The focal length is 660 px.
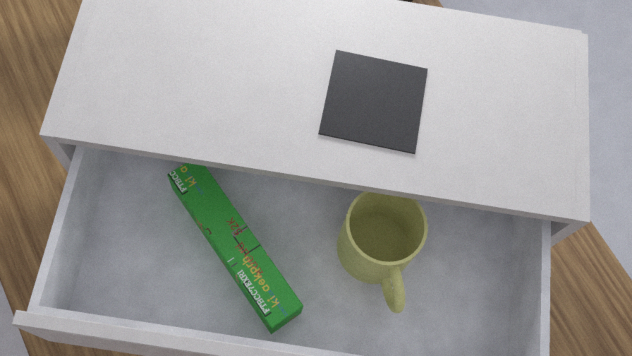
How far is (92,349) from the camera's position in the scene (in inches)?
33.30

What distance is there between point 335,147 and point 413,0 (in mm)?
581

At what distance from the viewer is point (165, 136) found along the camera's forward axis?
1.865 feet

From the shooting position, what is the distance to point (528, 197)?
0.573m

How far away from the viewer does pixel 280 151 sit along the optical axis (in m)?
0.571

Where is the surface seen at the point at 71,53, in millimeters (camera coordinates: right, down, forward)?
(-218, -111, 590)

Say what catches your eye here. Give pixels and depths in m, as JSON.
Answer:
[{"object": "box", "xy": [235, 246], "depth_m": 0.611}, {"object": "mug", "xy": [383, 241], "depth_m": 0.663}, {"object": "tile", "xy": [374, 102], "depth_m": 0.593}]

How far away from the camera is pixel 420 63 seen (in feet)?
2.012

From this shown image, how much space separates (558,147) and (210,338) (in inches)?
13.64

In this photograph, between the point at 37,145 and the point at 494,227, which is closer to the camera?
the point at 494,227

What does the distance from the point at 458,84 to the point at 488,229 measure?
0.163 meters

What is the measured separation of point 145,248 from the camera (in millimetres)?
647

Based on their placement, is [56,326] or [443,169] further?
[443,169]

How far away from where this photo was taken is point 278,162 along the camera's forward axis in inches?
22.34

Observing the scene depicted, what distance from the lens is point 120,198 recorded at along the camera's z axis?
0.663 meters

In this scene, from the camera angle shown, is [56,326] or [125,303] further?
[125,303]

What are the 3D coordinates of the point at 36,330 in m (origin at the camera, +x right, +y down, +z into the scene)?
(-0.226, 0.123, 0.534)
